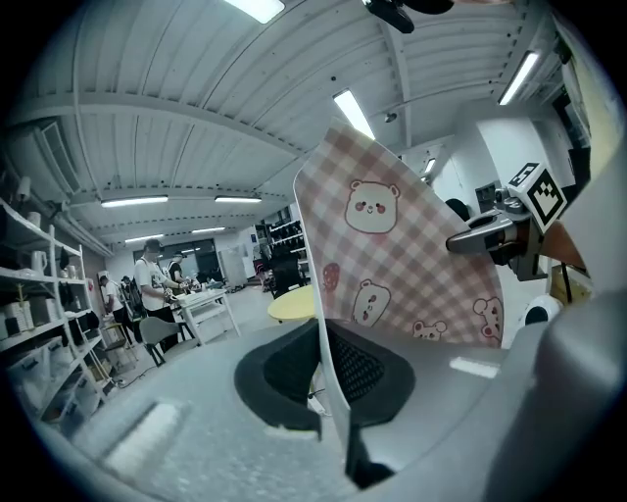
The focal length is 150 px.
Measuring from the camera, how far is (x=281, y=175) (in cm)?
344.4

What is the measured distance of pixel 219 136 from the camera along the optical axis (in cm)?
161.3

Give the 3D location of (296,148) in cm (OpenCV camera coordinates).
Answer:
(-36.1, -186.4, 248.3)

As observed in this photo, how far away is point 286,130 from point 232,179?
1.693 m

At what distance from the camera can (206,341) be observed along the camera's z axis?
1840mm

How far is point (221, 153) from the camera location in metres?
1.968

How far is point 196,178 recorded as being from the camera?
2306 mm

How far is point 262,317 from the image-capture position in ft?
8.607

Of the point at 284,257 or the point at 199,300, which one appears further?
the point at 284,257

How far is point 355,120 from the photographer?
5.140ft

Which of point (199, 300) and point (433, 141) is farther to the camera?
point (433, 141)

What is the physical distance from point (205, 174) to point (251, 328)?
2980 mm

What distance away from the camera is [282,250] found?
2.567 metres

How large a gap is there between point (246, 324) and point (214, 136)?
10.247ft

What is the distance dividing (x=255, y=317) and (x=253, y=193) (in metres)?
3.197

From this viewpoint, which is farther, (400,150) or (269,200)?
(269,200)

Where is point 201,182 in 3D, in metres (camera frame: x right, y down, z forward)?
(-2.376, -1.345, 2.497)

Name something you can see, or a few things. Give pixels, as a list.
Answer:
- cloth (407, 264)
